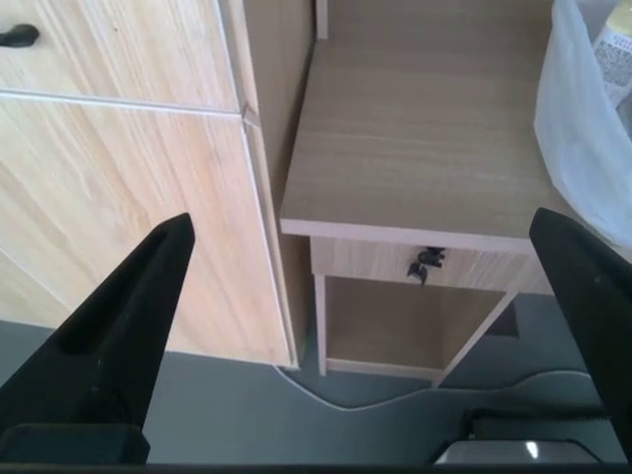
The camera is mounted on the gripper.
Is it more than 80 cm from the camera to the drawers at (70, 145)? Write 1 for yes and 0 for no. 0
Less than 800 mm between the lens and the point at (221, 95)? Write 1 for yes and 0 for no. 1
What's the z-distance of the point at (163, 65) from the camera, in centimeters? The depth is 36.9 cm.
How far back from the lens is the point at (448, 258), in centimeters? Its depth is about 53.2 cm.
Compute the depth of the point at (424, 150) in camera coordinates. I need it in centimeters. Roughly 53.1 cm.
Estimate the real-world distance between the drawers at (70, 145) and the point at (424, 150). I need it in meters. Around 0.398 m.
